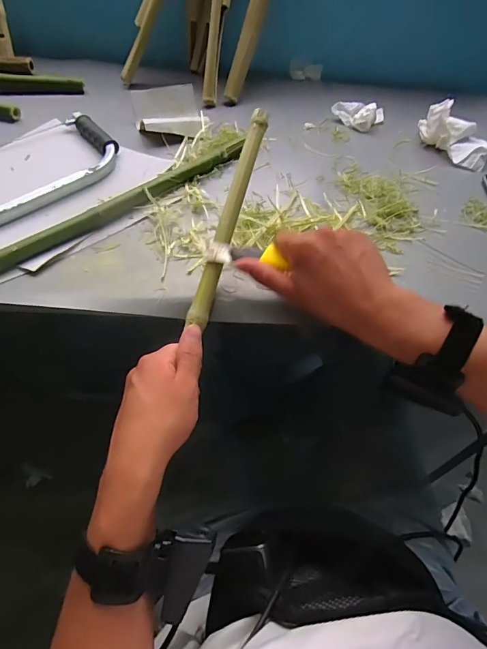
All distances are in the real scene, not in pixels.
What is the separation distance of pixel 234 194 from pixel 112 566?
346 millimetres

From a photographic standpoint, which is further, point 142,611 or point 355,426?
point 355,426

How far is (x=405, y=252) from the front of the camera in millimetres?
503

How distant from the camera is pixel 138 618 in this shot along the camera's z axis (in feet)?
0.97

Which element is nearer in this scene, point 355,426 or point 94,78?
point 355,426

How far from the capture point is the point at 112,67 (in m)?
0.78

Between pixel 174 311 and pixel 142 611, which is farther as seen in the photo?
pixel 174 311

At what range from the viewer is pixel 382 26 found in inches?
29.61

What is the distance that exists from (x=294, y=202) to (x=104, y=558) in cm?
46.2

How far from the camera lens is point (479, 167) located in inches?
25.01

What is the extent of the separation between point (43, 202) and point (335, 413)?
0.55 metres

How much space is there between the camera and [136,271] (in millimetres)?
435

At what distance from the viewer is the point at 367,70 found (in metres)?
0.80

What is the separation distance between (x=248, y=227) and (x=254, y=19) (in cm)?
46.1

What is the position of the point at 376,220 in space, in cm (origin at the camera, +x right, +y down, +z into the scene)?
(17.8, -13.9, 52.8)

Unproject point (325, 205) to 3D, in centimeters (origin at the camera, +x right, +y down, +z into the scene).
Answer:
(11.3, -16.3, 54.4)

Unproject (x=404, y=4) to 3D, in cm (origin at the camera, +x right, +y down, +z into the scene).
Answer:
(29.3, -58.4, 72.2)

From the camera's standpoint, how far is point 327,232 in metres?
0.36

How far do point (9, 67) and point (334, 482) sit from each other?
0.87 m

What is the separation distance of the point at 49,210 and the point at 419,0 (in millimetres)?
746

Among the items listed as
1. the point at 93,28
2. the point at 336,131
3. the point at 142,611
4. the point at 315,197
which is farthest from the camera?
the point at 93,28

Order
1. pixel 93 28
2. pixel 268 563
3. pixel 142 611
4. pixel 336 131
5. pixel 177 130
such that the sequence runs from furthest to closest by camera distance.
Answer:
pixel 93 28
pixel 336 131
pixel 177 130
pixel 268 563
pixel 142 611

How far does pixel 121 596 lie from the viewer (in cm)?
28.1
